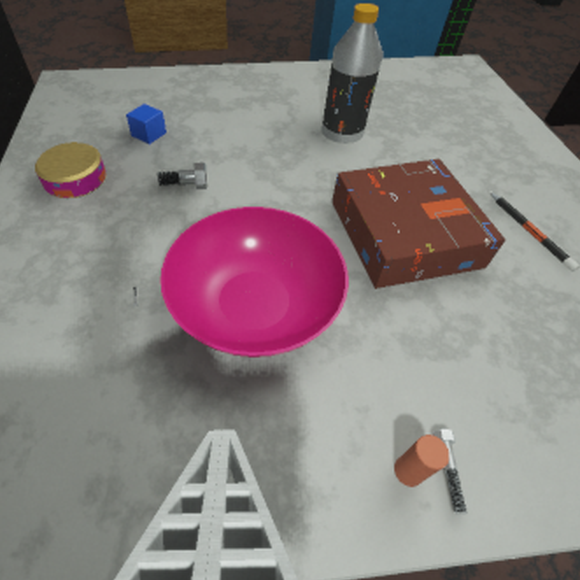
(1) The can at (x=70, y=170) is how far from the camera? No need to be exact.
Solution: 51 cm
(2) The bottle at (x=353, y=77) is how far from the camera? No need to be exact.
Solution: 56 cm
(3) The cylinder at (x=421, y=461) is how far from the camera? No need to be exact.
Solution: 32 cm
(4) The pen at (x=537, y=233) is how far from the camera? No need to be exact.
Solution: 54 cm
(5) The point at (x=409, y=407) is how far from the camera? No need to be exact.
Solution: 40 cm
